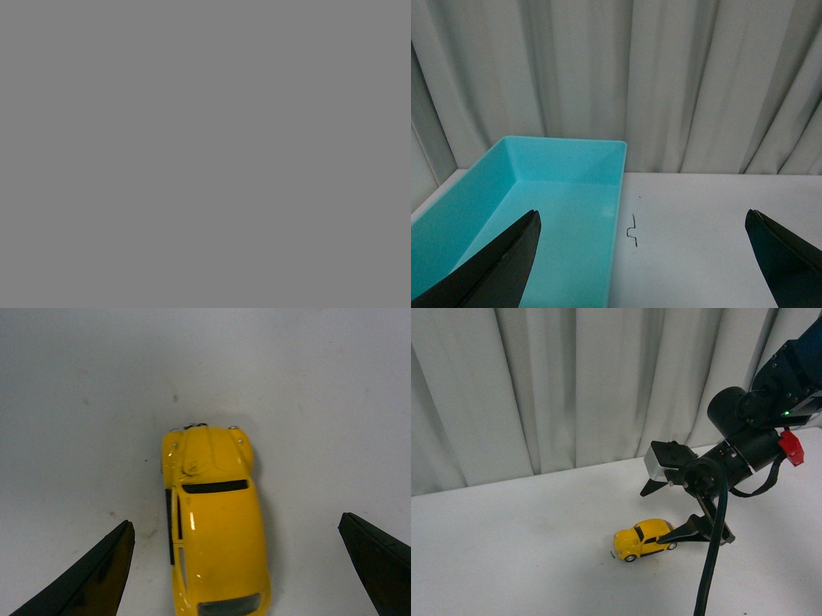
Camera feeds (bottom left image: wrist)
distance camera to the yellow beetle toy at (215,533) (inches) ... 4.0
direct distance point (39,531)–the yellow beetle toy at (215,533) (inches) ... 3.5
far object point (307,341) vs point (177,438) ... point (307,341)
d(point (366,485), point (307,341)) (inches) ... 4.3
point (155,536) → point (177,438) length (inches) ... 2.0
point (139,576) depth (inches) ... 4.9
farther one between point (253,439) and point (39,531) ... point (253,439)
